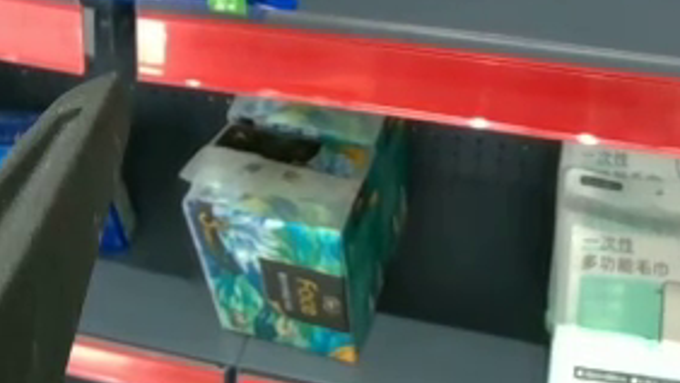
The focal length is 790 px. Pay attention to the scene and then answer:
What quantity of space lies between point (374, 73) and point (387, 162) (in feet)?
0.84

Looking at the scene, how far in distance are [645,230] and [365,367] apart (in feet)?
0.85

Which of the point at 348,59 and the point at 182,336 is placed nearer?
the point at 348,59

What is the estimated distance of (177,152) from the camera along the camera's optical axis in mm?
825

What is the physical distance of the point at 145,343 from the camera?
69.0 centimetres

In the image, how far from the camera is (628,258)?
25.03 inches

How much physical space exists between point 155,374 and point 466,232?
31.1cm

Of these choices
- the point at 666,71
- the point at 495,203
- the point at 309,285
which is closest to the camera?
the point at 666,71

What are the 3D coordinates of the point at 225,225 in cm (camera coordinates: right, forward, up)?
(-8.3, 58.3, -2.4)

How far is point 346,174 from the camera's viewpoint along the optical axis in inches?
23.04

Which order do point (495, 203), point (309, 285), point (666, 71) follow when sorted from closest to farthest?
point (666, 71)
point (309, 285)
point (495, 203)

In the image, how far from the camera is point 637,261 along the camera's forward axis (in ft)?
2.08

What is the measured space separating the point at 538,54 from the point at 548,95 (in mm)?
21

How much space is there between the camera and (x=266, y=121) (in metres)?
0.62

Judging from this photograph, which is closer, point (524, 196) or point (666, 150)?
point (666, 150)

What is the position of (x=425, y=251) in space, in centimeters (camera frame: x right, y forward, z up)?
(8.1, 75.6, -5.7)

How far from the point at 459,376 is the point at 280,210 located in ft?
0.75

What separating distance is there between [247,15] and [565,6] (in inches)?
6.47

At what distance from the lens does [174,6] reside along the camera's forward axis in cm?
40.3

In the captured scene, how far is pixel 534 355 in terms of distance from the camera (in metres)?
0.69

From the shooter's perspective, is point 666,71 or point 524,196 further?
point 524,196

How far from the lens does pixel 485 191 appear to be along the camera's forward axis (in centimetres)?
79.0

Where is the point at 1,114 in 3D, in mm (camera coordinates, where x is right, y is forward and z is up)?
(-291, 692, 67)
